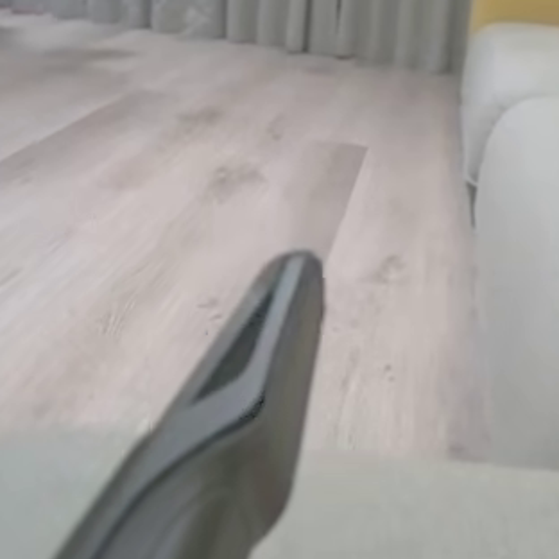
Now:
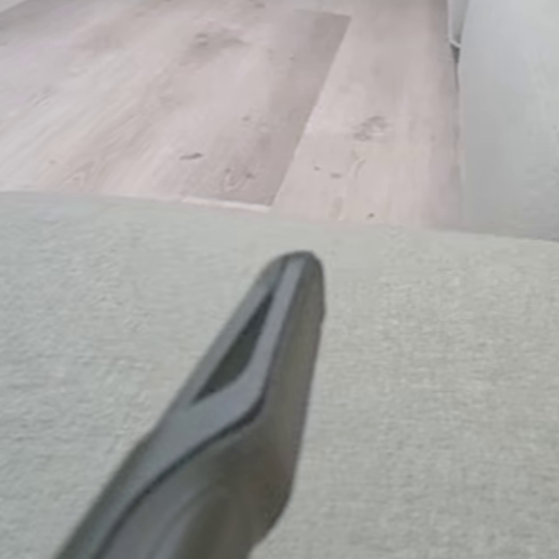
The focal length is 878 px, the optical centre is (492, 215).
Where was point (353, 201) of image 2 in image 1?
[369, 351]
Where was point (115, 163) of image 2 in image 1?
[133, 313]
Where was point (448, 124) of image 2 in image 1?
[465, 263]
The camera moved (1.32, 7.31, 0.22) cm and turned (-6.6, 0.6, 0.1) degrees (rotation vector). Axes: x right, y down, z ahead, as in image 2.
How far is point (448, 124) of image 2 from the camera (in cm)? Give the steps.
Match in image 1: (465, 263)
Lens distortion: small
Without the rotation = (465, 263) rotated by (6.6, -0.6, -0.1) degrees = (456, 162)
Shift in y = 162 - 124 = 38 px
Pixels from centre = 162 - 215 = -53 px
Depth = (focal length * move down - pixels from centre * move ahead) / shift = (878 * 7.31 - (-53) * 0.22) / 38 = (6418.18 - (-11.66)) / 38 = 6429.84 / 38 = 169.2 cm
